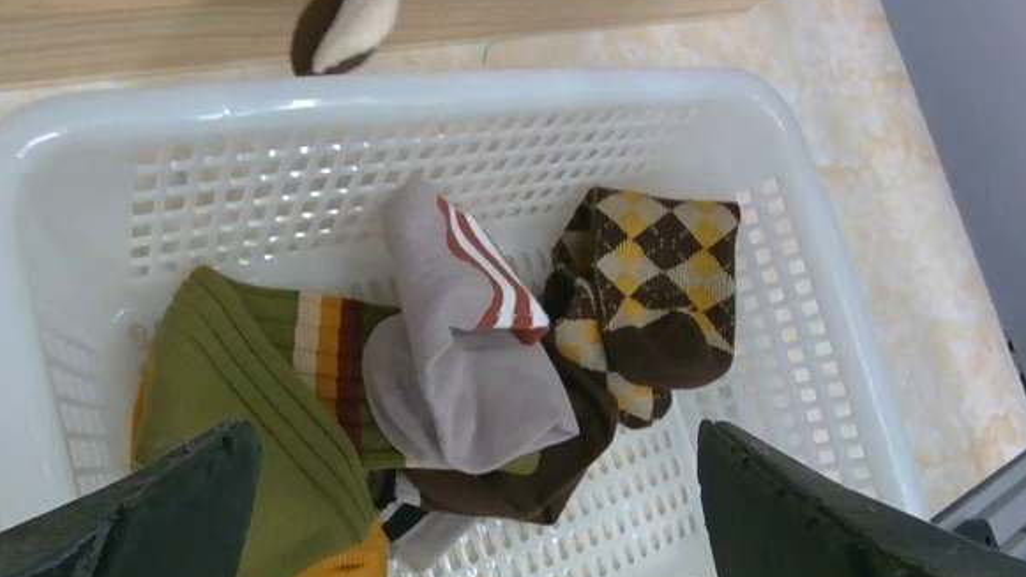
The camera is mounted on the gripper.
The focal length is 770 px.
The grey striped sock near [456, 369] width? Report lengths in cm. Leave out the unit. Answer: 7.4
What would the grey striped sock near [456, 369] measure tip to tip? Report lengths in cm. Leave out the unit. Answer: 11.8
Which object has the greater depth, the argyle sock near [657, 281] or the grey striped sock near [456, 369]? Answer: argyle sock
